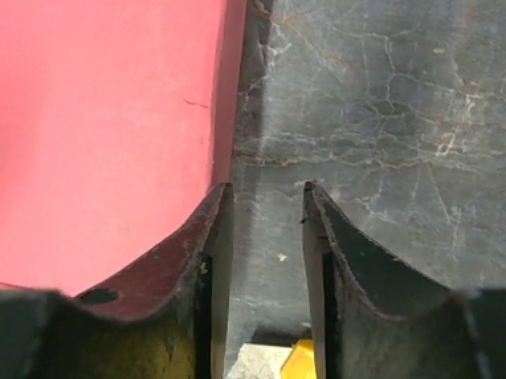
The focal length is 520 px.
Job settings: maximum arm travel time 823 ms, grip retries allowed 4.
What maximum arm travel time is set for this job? The maximum arm travel time is set to 823 ms.
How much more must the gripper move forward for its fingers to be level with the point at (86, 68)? ~0.024 m.
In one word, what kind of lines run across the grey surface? Cracks
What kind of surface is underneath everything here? A grey, cracked, stone-like surface
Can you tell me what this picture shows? Two dark gripper fingers reach over a grey, cracked surface, with a large pinkish-red flat-topped object on the left and a small yellow and whitish item partly visible at the bottom.
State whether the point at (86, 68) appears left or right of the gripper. Left.
